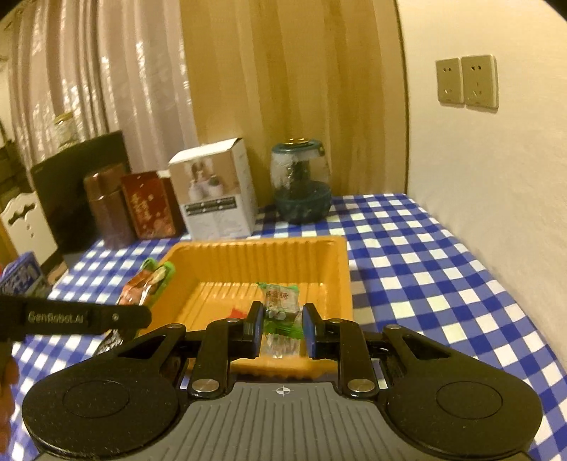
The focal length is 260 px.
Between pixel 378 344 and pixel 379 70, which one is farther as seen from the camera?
pixel 379 70

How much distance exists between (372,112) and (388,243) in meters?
0.326

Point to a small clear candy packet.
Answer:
(282,305)

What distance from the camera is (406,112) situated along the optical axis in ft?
1.787

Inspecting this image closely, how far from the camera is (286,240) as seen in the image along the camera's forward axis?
0.382 metres

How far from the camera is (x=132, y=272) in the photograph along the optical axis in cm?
47.8

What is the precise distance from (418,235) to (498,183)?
196 mm

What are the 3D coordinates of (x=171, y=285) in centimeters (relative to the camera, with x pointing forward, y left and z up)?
(37.5, 17.0, -6.2)

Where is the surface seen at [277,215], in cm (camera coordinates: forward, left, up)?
(61.1, 1.3, 6.7)

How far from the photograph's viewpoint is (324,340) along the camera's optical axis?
0.095 m

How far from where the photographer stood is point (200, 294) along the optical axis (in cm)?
40.3

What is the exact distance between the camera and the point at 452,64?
0.316 metres

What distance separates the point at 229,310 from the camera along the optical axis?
36.4cm

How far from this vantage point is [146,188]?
52.0 centimetres

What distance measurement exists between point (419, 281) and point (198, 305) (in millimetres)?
334

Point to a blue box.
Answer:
(21, 277)

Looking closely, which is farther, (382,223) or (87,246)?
(87,246)

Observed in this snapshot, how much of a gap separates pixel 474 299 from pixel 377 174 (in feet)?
1.374

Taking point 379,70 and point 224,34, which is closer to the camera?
point 224,34
